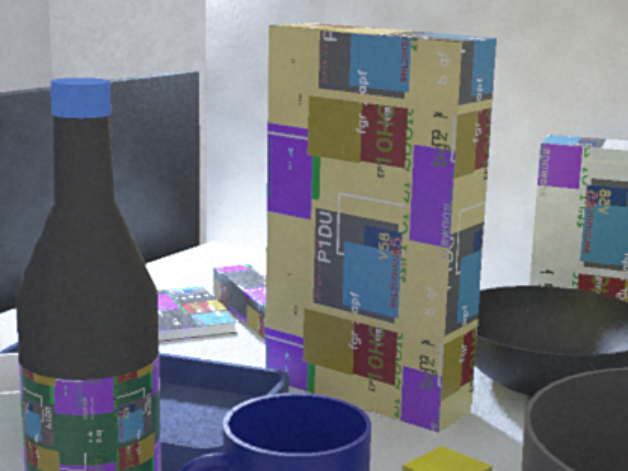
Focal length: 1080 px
- which one is more distant the bowl seen at <557, 331> or point <46, 325>
- The bowl seen at <557, 331>.
- which one is more distant the box seen at <378, 215> or the bottle seen at <89, 381>
- The box.
- which one is more distant point <553, 184> or point <406, 206>
- Point <553, 184>.
- which one is more distant point <600, 86> or point <421, 278>
- Point <600, 86>.
- how about point <560, 372>, is it farther than 430 mm from the camera
(yes/no)
- Yes.
- i need the depth for point <465, 193>
Measure in millimeters.
- 828 mm.
- Estimate how far the bottle seen at <89, 381> lies from point <406, 206> in the physical scene. Measure in millimeters.
- 343 mm.
- Work out how far the box seen at <378, 215> is from the bowl seen at <557, 331>. Measure in millimeters.
- 276 mm.
